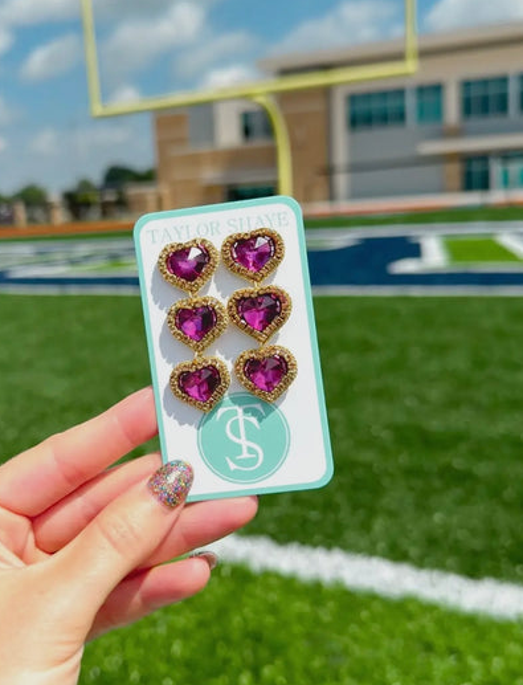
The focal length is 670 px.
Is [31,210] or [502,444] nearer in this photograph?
[502,444]

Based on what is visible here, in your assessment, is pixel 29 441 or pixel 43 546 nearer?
pixel 43 546

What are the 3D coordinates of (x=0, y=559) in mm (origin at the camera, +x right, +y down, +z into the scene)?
(-371, 308, 957)

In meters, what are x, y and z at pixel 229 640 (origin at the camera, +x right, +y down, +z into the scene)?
(-0.09, 0.81, 1.86)

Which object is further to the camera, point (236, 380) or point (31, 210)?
point (31, 210)

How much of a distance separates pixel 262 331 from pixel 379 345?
13.0 ft

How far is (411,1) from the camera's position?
694cm

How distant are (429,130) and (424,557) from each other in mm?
28670

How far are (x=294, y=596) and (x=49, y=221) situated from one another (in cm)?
3160

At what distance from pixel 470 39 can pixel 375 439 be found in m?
27.5

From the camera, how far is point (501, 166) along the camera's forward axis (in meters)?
27.6

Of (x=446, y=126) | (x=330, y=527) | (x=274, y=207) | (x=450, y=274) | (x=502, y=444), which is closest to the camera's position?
(x=274, y=207)

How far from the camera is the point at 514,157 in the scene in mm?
27477

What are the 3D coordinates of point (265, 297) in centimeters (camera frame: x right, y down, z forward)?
(1, -7, 107)

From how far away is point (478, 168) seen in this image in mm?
27980

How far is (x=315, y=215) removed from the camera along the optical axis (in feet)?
82.5

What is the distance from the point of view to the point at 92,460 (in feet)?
3.54

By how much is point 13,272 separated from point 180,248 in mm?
11037

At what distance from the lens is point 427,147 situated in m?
28.0

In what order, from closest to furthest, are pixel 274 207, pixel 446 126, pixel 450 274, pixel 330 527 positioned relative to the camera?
pixel 274 207 < pixel 330 527 < pixel 450 274 < pixel 446 126

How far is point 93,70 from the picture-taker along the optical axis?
7.35m

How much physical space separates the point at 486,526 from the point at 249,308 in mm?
1716

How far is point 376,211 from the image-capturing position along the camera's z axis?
25229 mm
